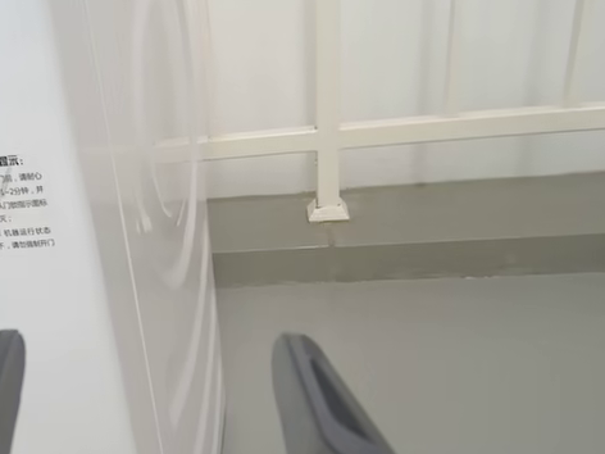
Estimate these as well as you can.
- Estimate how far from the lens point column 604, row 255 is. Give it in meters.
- ~1.134 meters
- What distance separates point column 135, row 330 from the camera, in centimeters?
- ~34.6 centimeters
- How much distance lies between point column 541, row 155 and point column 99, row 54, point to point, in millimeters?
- ~1100 millimeters
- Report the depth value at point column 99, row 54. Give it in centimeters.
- ~28.8 centimeters
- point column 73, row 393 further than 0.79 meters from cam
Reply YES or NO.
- NO
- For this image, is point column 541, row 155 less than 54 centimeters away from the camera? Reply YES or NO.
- NO
